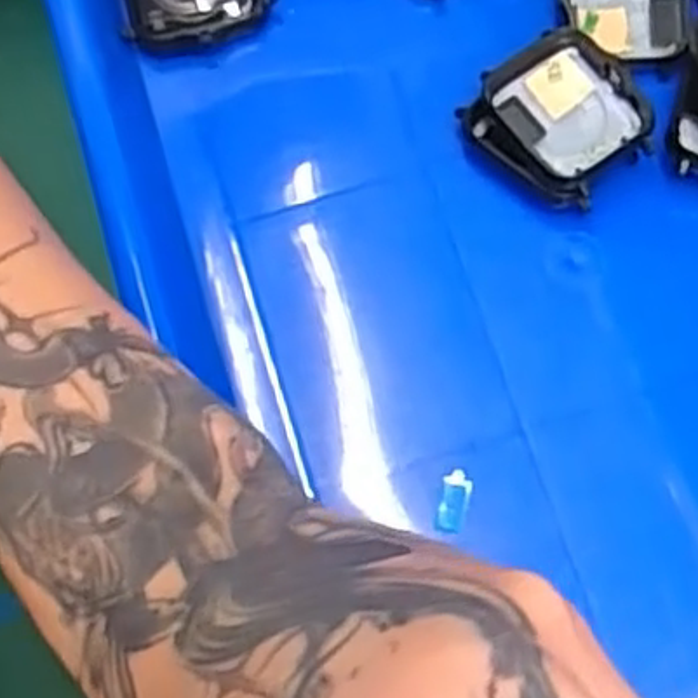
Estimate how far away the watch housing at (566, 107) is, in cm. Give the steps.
Opposite edges: (496, 67), (616, 161)
Physical size: about 4.4 cm
Size in pixels = sqrt((616 - 496)^2 + (161 - 67)^2) = 152 px
Focal length: about 1080 px
Distance = focal length * physical size / size in pixels = 1080 * 4.4 / 152 = 31.3 cm
